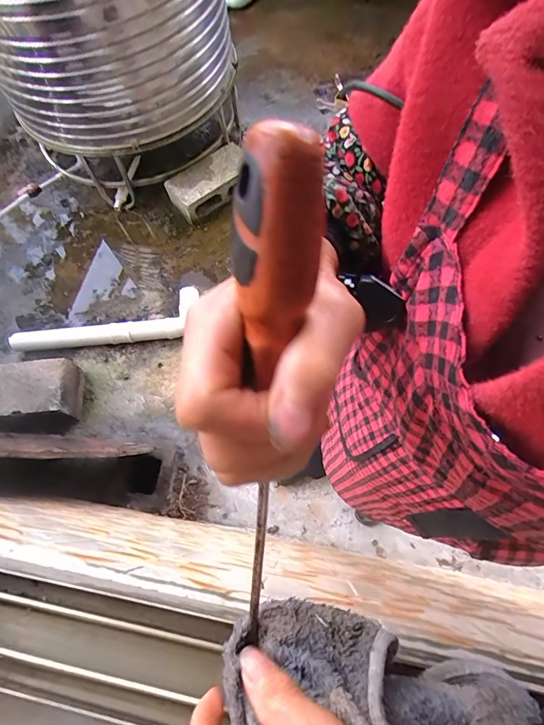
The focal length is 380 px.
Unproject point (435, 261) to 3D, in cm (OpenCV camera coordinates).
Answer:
(8.6, -5.3, 19.9)

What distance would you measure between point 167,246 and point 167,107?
0.57m

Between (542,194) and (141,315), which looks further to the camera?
(141,315)

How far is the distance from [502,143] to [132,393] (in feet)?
4.62

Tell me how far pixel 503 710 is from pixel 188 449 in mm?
1201

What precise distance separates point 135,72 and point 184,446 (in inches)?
48.93

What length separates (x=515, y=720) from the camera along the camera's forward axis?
0.621 ft

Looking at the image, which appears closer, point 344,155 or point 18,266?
point 344,155

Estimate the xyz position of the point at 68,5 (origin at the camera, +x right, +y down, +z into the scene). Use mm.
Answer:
(-508, -890, 940)

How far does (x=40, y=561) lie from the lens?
30.1 cm

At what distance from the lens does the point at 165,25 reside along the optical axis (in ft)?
3.84

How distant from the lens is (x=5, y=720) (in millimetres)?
253

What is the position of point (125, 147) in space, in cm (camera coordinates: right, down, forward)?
(-54.1, -79.8, 139.9)

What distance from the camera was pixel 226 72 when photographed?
1503 millimetres

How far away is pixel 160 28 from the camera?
116.7 centimetres

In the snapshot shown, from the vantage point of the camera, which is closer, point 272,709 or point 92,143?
point 272,709

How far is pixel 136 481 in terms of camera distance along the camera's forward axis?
4.097 feet

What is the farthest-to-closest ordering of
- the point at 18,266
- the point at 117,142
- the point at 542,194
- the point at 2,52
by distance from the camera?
the point at 18,266
the point at 117,142
the point at 2,52
the point at 542,194

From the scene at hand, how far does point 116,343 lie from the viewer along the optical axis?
4.821 ft

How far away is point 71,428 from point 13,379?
25.4cm

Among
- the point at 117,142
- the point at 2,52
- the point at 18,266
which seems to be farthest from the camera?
the point at 18,266

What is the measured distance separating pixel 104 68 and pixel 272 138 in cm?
145.5

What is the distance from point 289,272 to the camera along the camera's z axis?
0.12 m
